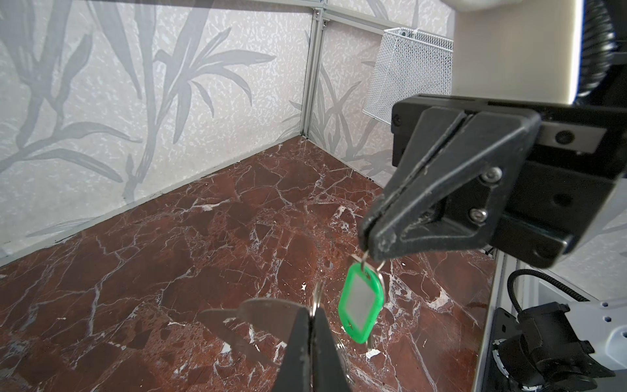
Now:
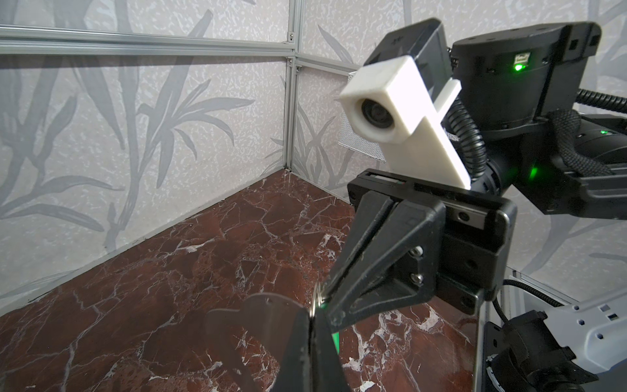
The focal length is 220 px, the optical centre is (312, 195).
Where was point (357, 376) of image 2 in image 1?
[363, 344]
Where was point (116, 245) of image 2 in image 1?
[135, 197]
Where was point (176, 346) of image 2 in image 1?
[192, 297]
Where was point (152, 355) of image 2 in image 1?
[171, 303]
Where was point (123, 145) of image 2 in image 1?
[140, 94]
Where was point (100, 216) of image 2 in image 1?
[119, 167]
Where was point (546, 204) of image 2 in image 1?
moved
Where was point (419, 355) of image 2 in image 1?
[425, 331]
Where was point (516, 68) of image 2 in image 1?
out of view
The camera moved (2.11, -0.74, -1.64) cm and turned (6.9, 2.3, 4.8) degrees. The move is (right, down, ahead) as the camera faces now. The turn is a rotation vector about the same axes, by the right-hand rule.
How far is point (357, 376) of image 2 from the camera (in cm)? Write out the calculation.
In image 1: (363, 344)
Lens distortion: small, but non-square pixels can throw off triangulation
Estimated depth ≈ 37.5 cm
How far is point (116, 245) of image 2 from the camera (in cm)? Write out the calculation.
In image 1: (135, 197)
Lens distortion: small
With the camera's turn undone = (135, 197) rotated by (-6.9, -2.3, -4.8) degrees = (120, 240)
Shift in y = 240 − 245 = -5 px, too small to triangulate
Estimated depth ≈ 52.6 cm
